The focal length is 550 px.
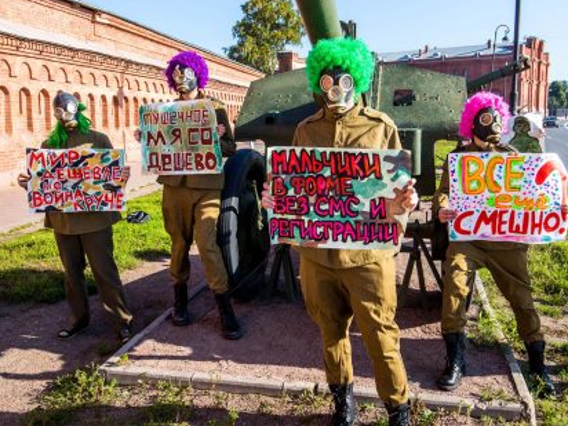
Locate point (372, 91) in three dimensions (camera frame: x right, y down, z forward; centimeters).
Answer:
(90, -122, 546)

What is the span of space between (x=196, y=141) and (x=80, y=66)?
14532 mm

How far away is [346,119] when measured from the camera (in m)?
2.83

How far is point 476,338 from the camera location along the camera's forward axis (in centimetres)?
434

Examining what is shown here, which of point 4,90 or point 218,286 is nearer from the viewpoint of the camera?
point 218,286

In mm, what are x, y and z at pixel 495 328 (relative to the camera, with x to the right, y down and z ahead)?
(1679, 909, 4394)

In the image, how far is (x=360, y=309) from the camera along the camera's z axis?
2788 mm

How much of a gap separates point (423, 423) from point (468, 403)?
1.02 ft

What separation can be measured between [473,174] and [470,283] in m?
0.95

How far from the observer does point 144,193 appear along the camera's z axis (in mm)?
13921

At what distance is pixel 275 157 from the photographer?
2.90 meters

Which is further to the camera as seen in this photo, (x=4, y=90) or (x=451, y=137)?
(x=4, y=90)

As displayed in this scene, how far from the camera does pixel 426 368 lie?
12.7 ft

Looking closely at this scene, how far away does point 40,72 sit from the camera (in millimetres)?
15304

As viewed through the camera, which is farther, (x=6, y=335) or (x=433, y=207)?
(x=6, y=335)

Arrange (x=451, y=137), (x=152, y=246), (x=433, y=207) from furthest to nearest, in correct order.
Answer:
(x=152, y=246) → (x=451, y=137) → (x=433, y=207)

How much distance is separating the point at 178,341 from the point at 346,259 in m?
2.12

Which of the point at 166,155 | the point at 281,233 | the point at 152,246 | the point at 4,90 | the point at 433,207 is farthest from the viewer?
the point at 4,90

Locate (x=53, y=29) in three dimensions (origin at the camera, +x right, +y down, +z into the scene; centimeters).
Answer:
(-849, -679, 2038)

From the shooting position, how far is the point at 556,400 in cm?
352

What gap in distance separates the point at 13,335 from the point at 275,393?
251 cm

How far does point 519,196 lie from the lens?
11.3ft

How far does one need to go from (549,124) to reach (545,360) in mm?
50758
